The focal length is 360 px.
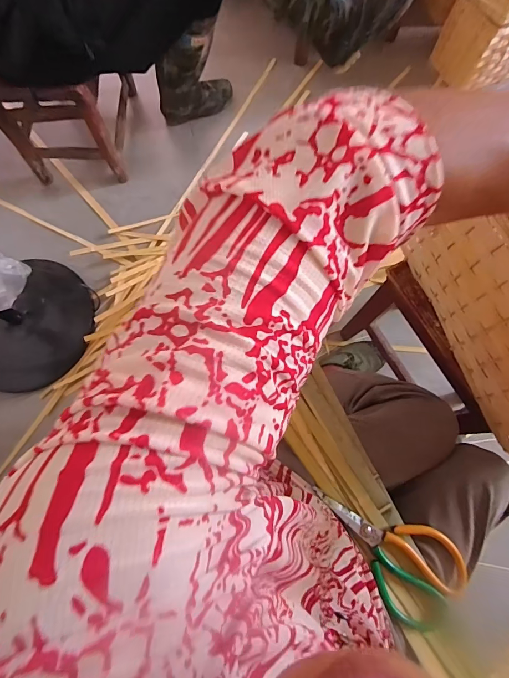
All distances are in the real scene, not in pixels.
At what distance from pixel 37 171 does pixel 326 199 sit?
1.221 meters

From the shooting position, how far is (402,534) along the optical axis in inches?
17.31

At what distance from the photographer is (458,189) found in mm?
170

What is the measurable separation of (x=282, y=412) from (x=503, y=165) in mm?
150

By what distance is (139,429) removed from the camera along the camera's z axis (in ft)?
0.400

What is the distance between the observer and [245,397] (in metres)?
0.134

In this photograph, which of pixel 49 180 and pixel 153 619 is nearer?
pixel 153 619

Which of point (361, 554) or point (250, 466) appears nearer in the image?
point (250, 466)

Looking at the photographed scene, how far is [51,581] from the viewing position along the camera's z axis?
102 mm

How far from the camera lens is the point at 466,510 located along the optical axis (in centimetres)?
44.1

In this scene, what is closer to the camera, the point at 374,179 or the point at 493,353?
the point at 374,179

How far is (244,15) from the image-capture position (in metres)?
1.140

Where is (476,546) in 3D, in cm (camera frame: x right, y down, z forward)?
(26.9, 25.2, 43.7)

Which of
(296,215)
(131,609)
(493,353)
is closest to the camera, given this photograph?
(131,609)

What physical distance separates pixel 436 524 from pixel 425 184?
43.8 centimetres

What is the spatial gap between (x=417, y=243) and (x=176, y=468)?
0.548m

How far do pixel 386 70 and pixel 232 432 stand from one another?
1.673 meters

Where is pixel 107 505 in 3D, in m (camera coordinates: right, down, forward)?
(-0.045, 0.051, 0.111)

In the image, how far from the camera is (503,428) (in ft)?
1.682

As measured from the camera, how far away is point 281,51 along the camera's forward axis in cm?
124.1

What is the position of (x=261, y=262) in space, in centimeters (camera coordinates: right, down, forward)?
(0.3, -3.0, 14.2)

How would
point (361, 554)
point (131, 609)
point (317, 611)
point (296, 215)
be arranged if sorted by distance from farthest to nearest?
point (361, 554) > point (317, 611) > point (296, 215) > point (131, 609)

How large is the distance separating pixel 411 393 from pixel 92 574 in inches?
19.72
